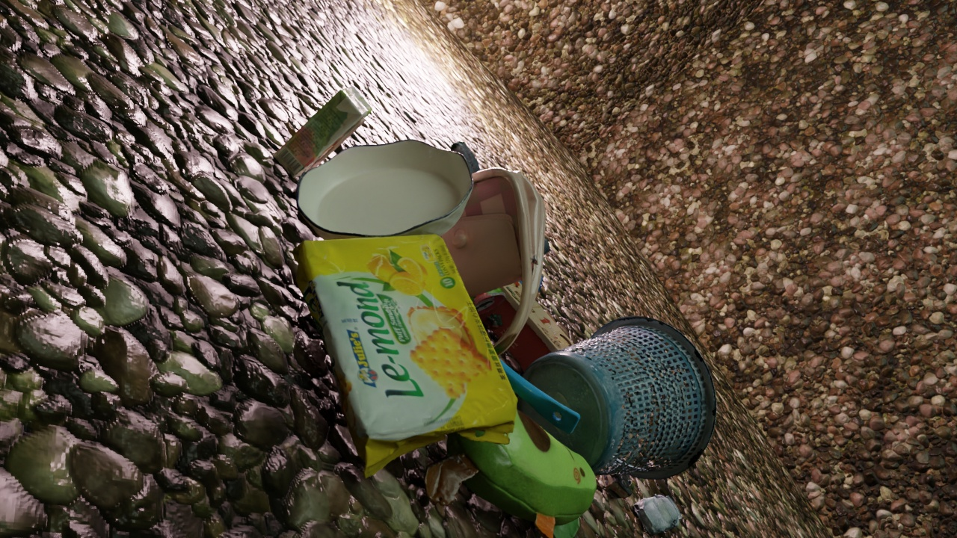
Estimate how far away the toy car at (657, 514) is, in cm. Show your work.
Edges: (640, 522), (676, 505)
Actual span ≈ 6.2 cm
Span in pixels = √((676 − 640)² + (522 − 505)²) = 40 px
Focal length ≈ 690 px
Depth = focal length × actual span / span in pixels = 690 × 6.2 / 40 = 107.0 cm
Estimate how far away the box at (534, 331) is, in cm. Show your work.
Edges: (481, 294), (527, 368)
Actual span ≈ 13.1 cm
Span in pixels = √((527 − 481)² + (368 − 294)²) = 87 px
Depth = focal length × actual span / span in pixels = 690 × 13.1 / 87 = 103.9 cm
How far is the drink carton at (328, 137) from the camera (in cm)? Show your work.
Edges: (285, 169), (363, 95)
Actual span ≈ 13.1 cm
Span in pixels = √((363 − 285)² + (169 − 95)²) = 108 px
Depth = focal length × actual span / span in pixels = 690 × 13.1 / 108 = 83.7 cm
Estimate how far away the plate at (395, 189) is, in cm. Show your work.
Edges: (297, 191), (473, 186)
Actual span ≈ 20.7 cm
Span in pixels = √((473 − 297)² + (191 − 186)²) = 176 px
Depth = focal length × actual span / span in pixels = 690 × 20.7 / 176 = 81.2 cm
